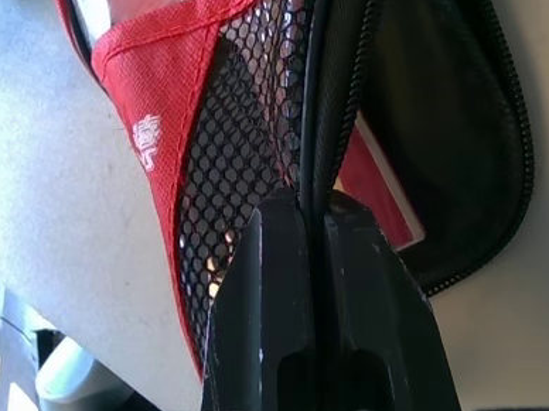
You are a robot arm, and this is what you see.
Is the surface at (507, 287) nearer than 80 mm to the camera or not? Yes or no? No
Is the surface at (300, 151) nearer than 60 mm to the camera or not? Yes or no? No
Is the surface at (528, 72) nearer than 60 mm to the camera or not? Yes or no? No
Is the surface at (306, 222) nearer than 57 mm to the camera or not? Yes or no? No
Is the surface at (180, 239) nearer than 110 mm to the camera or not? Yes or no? No
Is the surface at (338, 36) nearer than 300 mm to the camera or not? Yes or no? Yes
